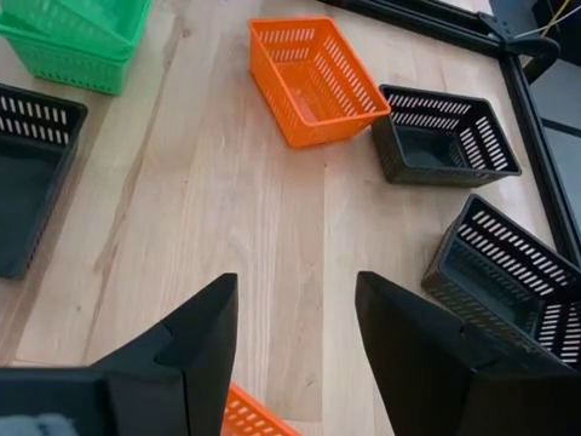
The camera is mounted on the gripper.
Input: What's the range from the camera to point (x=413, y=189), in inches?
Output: 18.0 inches
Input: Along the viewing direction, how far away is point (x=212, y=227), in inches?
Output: 14.0 inches
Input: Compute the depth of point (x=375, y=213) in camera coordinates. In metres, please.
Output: 0.425 metres
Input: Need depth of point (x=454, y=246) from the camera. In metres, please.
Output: 0.435 metres
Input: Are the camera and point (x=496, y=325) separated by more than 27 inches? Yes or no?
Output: no
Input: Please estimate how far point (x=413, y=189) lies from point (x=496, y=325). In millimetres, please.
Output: 167 millimetres
